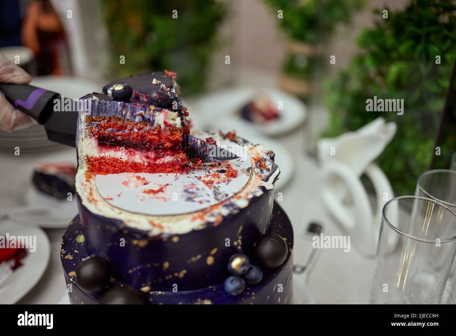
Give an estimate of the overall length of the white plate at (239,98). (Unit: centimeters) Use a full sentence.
Judging from the image, the white plate at (239,98) is about 21.7 cm long.
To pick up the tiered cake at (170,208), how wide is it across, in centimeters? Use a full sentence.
The real width of the tiered cake at (170,208) is roughly 27.5 cm.
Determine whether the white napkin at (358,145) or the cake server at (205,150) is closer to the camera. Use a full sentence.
Depth-wise, of the white napkin at (358,145) and the cake server at (205,150), the nearer is the cake server.
